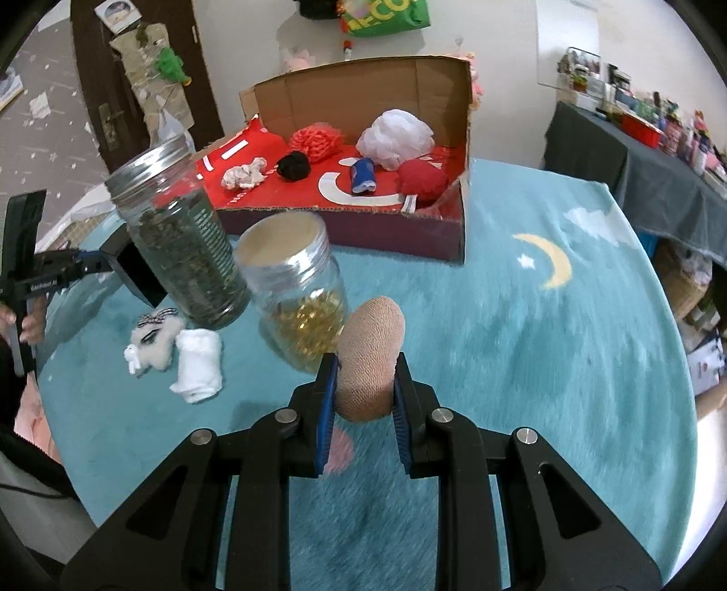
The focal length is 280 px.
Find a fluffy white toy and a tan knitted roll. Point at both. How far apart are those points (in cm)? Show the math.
Fluffy white toy: pixel (152, 343), depth ≈ 16.3 cm
Tan knitted roll: pixel (370, 359), depth ≈ 9.8 cm
Difference across the image ≈ 15.8 cm
Depth difference = 16.3 - 9.8 = 6.5 cm
Straight-line distance = √(difference across the image² + depth difference²) = √(15.8² + 6.5²) = 17.1 cm
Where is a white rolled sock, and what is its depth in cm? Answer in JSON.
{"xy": [200, 364], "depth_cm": 14.1}
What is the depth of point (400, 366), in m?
0.104
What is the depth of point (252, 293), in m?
0.116
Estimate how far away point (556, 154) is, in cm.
81.4
